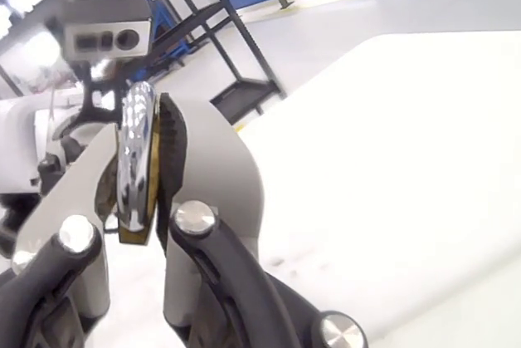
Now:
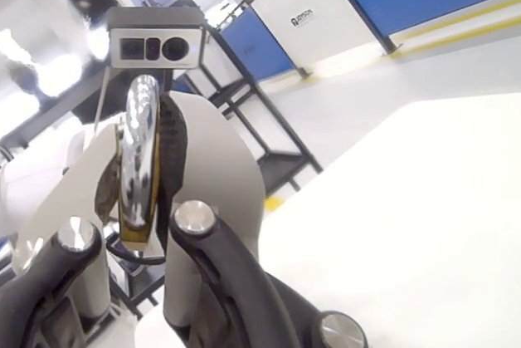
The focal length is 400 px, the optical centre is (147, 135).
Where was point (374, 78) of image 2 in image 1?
[352, 10]
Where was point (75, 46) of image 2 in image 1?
out of view
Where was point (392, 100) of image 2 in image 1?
[367, 35]
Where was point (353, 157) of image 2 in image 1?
[317, 85]
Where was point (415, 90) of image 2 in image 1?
[390, 26]
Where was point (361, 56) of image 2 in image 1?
out of view
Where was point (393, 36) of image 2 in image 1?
out of view
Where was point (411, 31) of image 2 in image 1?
out of view
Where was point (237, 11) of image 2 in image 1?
out of view
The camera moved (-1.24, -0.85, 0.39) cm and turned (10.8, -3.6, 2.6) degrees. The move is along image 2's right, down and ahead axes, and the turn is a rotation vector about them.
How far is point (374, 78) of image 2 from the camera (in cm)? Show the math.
Match in image 1: (352, 10)
Lens distortion: too large to triangulate
Depth ≈ 267.8 cm
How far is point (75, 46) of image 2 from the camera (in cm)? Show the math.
Match in image 1: out of view, so can't triangulate
Depth ≈ 518.5 cm
